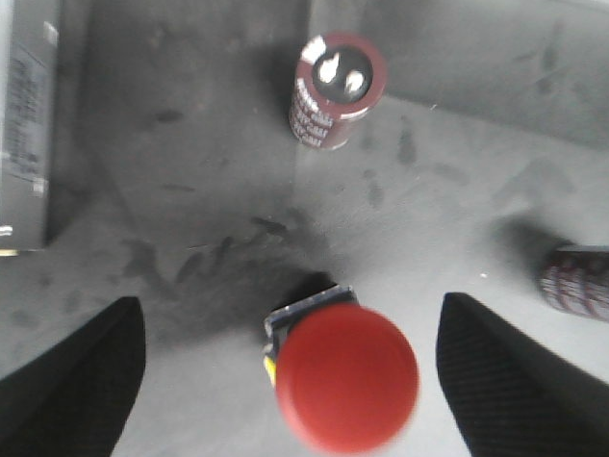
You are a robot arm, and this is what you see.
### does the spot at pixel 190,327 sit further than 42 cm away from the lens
no

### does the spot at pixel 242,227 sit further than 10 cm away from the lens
yes

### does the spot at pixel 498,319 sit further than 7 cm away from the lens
yes

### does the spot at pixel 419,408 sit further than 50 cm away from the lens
no

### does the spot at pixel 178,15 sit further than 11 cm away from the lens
yes

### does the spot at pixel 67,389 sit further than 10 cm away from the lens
no

